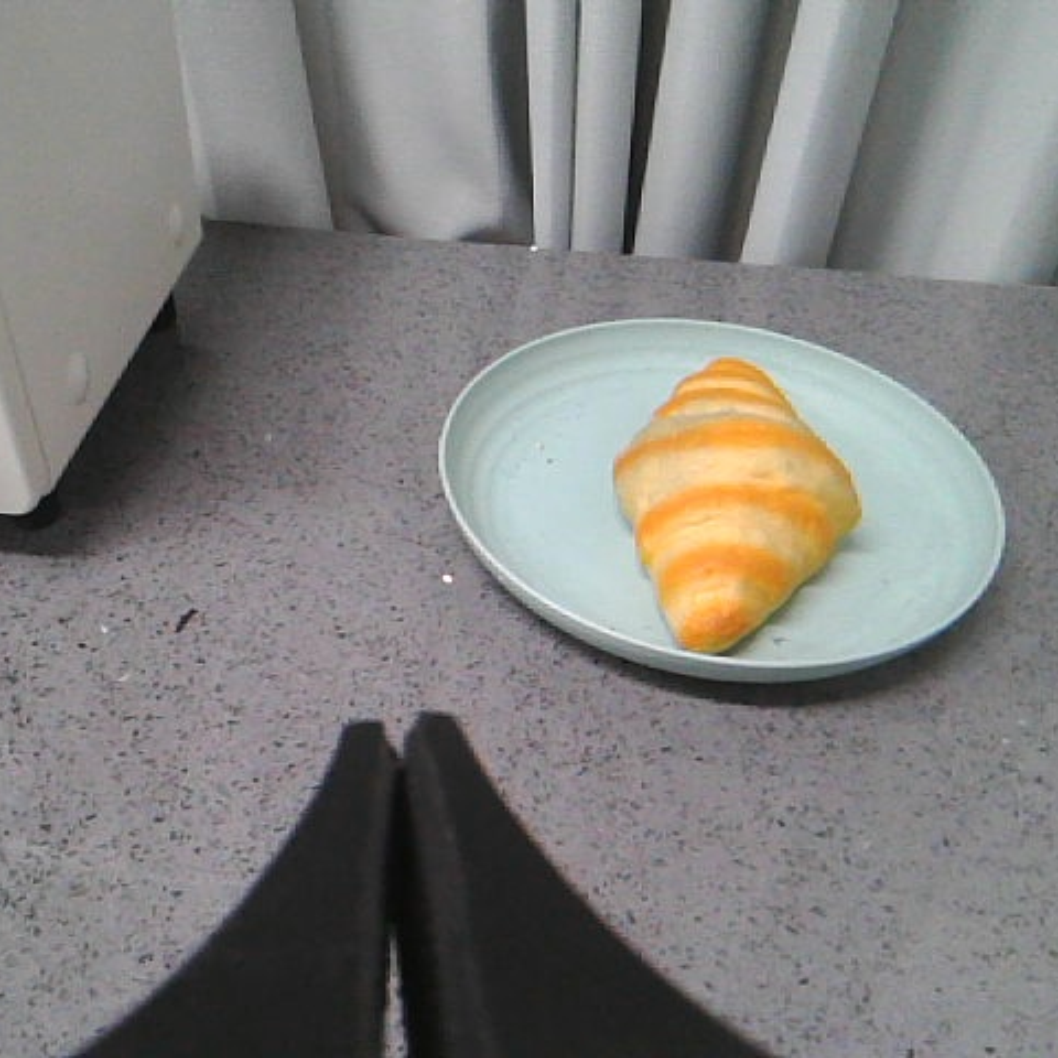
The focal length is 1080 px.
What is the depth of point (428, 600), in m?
0.385
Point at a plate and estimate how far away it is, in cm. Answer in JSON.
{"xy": [538, 428], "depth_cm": 45.4}
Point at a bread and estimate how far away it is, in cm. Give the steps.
Location: (739, 505)
Edge pixels: (650, 421), (793, 591)
Size in pixels = √((793 - 650)² + (591 - 421)²) = 222 px
True size ≈ 8.0 cm
Depth = focal length · true size / size in pixels = 1080 · 8.0 / 222 = 38.9 cm
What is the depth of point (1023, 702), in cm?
35.2
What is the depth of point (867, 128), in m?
0.546
